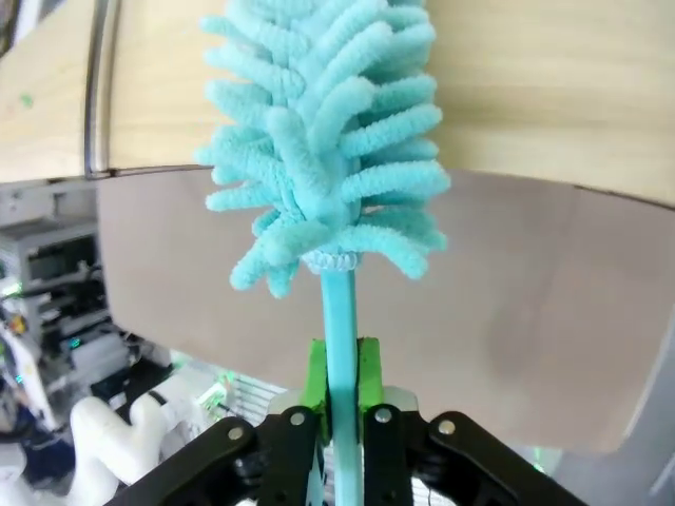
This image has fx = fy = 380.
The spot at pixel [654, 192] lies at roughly 0.130 meters from the camera.
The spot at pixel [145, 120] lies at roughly 0.238 meters from the camera.
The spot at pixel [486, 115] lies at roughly 0.155 meters from the camera.
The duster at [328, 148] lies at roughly 0.094 meters from the camera.
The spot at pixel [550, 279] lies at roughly 0.462 meters from the camera.
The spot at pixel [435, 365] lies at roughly 0.563 meters from the camera.
